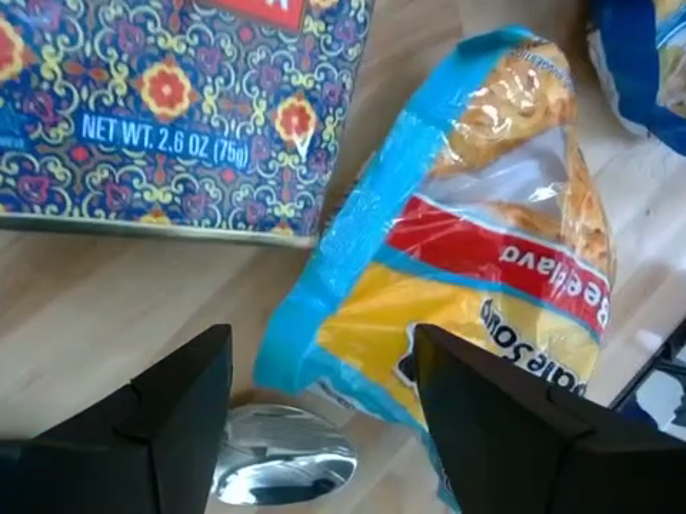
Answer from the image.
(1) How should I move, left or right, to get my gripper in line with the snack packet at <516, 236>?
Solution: Going by the photo, right.
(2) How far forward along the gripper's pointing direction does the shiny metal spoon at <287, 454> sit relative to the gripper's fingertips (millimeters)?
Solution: Around 17 millimeters to go.
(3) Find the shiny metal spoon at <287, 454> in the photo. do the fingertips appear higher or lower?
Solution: The fingertips are higher in the photo.
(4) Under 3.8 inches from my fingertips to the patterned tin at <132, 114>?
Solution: yep
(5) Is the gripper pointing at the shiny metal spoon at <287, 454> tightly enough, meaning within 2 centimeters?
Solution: nope
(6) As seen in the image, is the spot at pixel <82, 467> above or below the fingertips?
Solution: The spot at pixel <82, 467> appears below the fingertips in the image.
